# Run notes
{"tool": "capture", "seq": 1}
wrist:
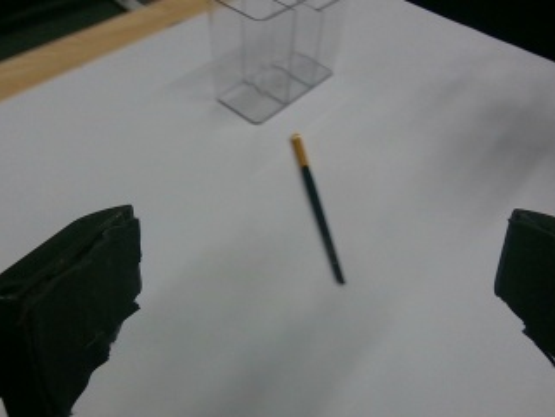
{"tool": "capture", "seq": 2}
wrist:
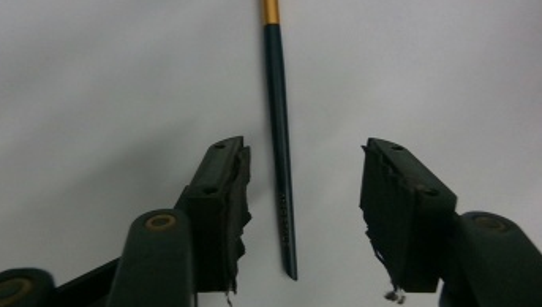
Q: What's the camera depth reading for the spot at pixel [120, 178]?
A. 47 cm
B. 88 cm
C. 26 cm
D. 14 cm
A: D
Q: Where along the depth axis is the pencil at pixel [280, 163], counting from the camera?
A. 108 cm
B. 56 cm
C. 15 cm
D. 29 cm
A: C
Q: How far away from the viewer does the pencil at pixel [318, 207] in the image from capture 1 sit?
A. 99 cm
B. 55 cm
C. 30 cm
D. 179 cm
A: C
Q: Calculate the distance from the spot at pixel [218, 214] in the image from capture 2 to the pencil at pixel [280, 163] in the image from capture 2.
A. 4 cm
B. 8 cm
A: B
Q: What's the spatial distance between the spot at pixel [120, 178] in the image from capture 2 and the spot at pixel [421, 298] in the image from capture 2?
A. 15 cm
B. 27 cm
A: A
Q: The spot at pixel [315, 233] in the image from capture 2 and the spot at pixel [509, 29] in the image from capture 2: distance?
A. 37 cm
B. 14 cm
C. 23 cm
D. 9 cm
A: B
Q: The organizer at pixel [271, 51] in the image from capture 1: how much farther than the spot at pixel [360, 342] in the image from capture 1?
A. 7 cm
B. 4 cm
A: A
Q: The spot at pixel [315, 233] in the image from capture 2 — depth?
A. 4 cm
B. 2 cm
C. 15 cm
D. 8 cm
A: C
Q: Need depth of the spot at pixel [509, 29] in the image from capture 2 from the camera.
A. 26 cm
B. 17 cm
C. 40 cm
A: B
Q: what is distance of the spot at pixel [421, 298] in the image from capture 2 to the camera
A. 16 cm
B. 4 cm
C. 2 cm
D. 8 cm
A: A
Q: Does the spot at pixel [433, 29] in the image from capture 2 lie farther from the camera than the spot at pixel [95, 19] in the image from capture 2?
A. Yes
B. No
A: A
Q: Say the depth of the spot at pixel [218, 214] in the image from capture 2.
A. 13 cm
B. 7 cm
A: B
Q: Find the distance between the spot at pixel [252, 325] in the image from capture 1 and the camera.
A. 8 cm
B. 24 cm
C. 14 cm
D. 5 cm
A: B
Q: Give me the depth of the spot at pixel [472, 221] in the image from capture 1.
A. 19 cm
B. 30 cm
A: B
